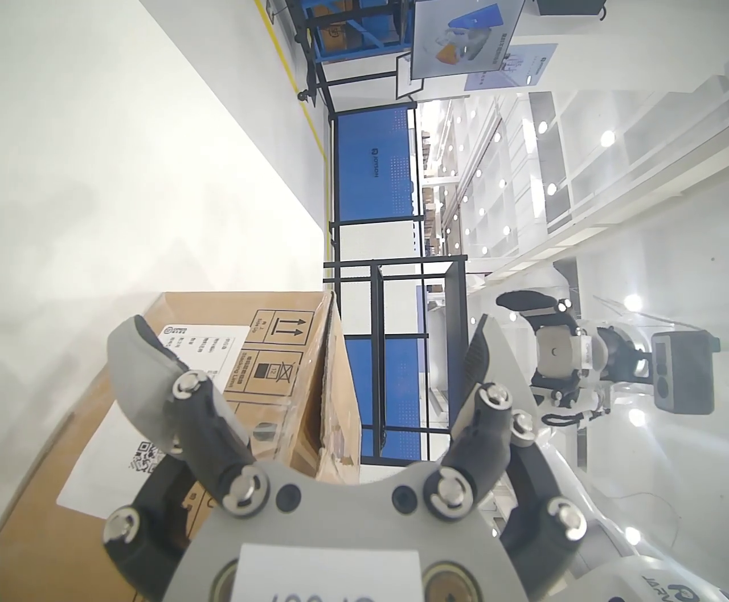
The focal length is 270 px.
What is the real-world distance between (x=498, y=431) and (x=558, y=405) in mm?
272

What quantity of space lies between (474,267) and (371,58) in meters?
3.638

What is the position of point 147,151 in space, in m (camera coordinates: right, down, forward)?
(-0.173, -0.133, 0.225)

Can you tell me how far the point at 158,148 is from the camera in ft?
0.777

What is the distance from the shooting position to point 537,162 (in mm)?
4179

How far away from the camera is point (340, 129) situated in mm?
3392

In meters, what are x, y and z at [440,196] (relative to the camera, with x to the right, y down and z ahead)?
(1.733, -2.062, 5.097)

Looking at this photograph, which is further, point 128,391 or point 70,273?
point 70,273

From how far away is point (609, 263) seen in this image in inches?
153.96

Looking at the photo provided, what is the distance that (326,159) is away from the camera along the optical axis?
322.3 cm

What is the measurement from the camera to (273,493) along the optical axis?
57 millimetres

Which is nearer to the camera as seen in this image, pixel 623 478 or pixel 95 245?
pixel 95 245

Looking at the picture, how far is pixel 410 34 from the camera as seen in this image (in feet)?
7.209

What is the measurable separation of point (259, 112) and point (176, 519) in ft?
7.017

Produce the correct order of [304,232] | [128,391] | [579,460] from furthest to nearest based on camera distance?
[579,460], [304,232], [128,391]

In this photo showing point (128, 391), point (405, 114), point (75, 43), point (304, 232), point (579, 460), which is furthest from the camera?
point (579, 460)

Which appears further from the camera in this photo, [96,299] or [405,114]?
[405,114]

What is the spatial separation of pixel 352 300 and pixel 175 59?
10.062ft

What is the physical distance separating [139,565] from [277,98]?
2511 millimetres

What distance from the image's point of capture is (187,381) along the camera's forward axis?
0.077 metres

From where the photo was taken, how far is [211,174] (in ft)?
1.025

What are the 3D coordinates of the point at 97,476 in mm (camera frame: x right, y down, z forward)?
(-141, 95, 141)

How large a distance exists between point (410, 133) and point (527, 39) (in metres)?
1.414
